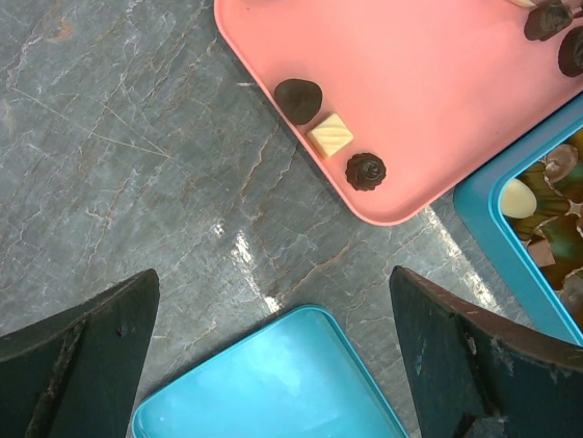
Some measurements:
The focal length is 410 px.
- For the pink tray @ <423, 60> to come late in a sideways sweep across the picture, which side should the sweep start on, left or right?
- Left.
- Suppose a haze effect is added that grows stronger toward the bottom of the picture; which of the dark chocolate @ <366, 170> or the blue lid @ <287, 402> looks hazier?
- The blue lid.
